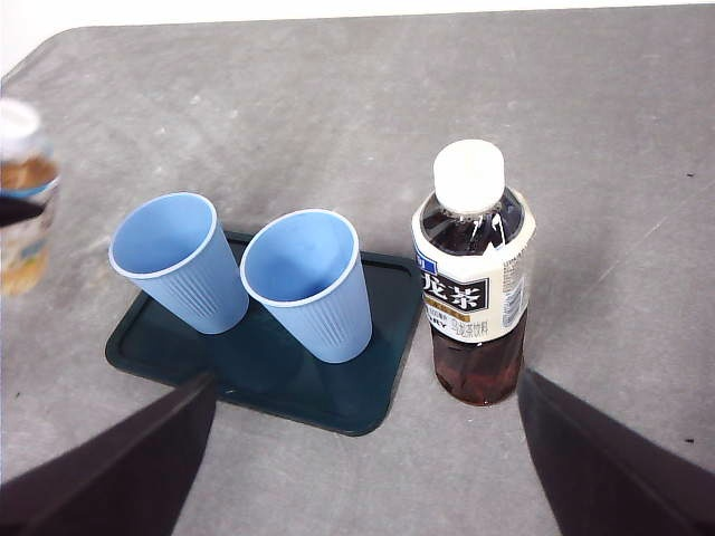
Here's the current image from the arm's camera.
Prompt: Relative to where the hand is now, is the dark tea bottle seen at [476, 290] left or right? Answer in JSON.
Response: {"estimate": "right"}

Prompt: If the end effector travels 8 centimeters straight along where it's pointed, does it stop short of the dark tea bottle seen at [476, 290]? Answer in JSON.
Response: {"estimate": true}

